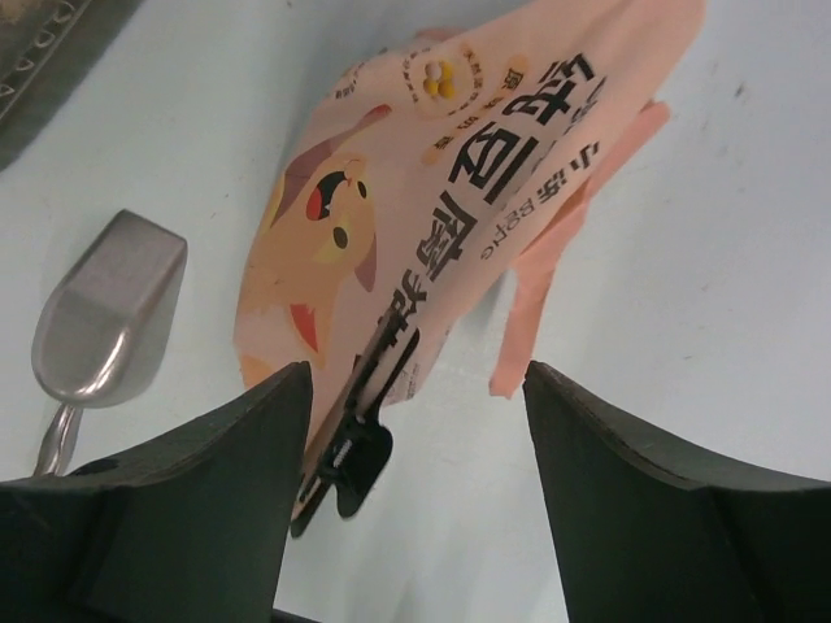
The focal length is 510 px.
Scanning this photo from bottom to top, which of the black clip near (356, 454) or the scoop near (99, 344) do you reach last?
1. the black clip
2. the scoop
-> 2
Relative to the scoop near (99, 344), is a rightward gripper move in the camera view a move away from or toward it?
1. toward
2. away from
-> 2
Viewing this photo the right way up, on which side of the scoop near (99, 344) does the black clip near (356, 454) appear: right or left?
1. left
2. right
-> 2
